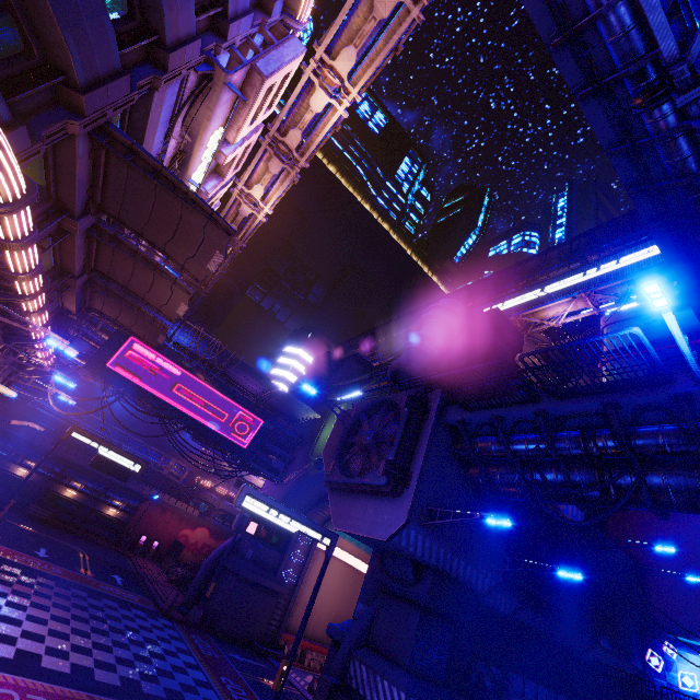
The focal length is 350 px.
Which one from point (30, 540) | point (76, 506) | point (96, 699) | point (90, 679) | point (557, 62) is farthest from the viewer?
point (76, 506)

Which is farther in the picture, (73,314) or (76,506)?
(76,506)

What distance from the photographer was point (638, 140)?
404 inches

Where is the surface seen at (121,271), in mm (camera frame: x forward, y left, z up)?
(15547, 10130, 3474)

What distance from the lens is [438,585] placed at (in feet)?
42.5

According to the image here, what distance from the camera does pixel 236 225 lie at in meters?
26.8

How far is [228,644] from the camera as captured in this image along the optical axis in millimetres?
23531

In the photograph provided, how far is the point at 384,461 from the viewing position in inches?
513

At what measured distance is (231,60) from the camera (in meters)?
14.7

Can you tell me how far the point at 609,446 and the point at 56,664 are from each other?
1958 cm

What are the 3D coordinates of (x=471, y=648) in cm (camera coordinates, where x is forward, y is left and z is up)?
(1525, -531, -1299)

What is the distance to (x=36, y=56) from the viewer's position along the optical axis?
7.18 metres

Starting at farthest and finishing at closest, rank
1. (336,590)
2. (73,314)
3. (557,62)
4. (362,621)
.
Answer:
(336,590) > (73,314) > (362,621) > (557,62)

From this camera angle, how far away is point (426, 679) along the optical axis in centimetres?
1214

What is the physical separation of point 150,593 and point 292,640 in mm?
11633

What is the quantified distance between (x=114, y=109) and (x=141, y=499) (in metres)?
46.2

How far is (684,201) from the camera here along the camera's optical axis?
10406 millimetres

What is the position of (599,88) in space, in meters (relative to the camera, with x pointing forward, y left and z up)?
(8.83, -6.30, 6.61)

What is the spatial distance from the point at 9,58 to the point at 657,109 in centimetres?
1474

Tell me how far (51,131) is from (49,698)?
15478mm

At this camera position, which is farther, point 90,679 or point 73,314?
point 73,314

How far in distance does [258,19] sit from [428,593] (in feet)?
70.9
